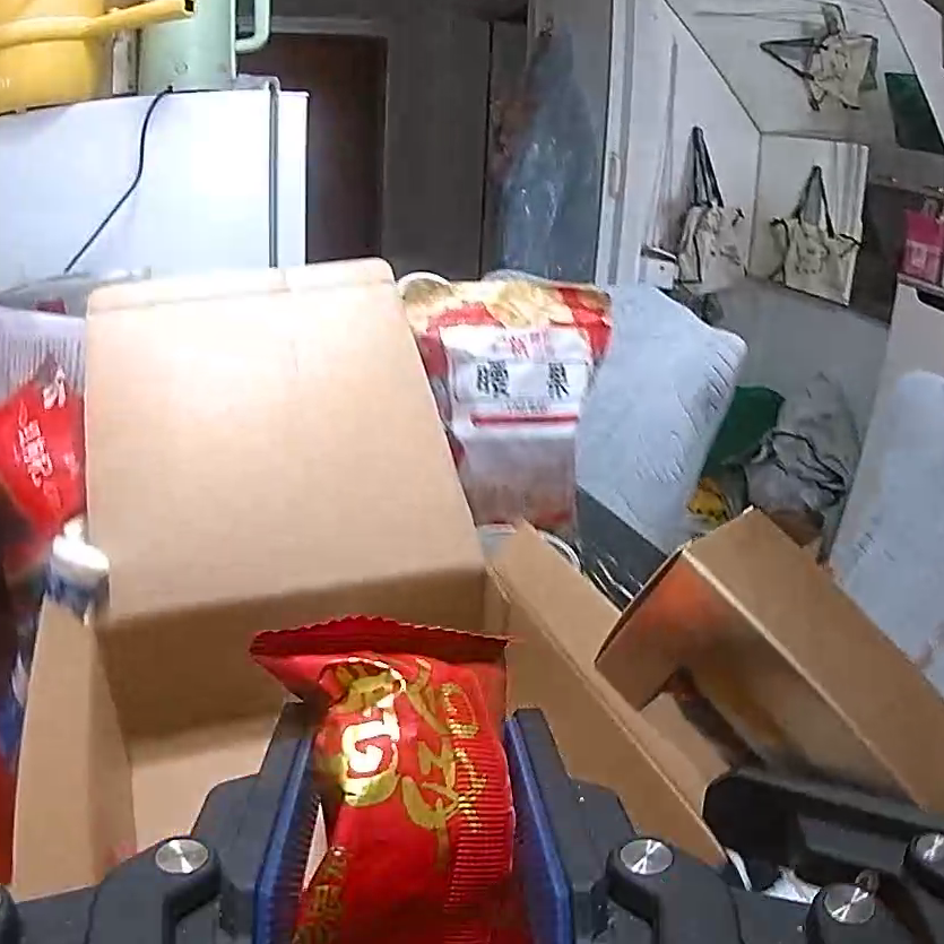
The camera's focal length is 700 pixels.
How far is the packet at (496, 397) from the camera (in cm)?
56.9
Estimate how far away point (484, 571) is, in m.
0.421
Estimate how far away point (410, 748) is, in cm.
9.9
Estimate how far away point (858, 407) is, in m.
1.802
